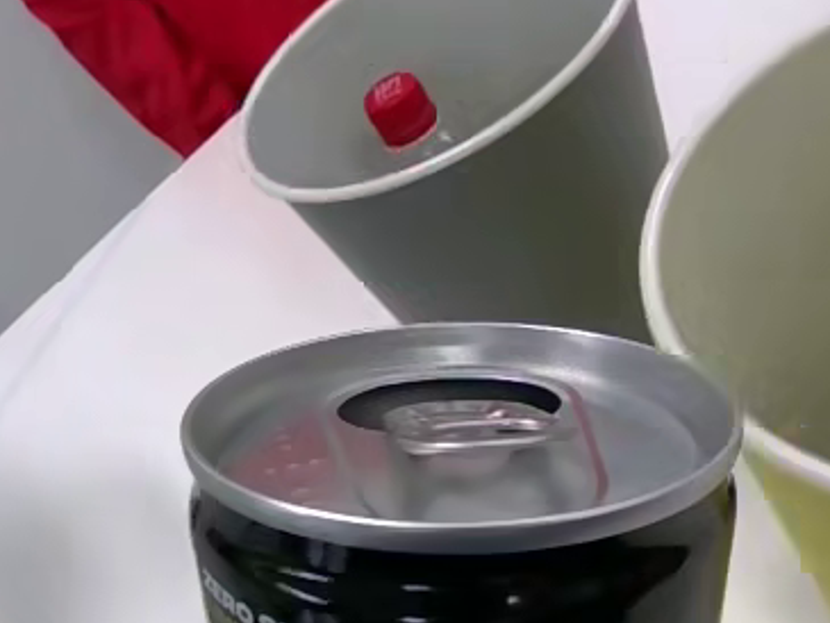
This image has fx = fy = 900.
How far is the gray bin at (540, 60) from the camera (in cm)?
46.1
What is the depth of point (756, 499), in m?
0.46
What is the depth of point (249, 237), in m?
0.83
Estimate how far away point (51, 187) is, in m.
1.07
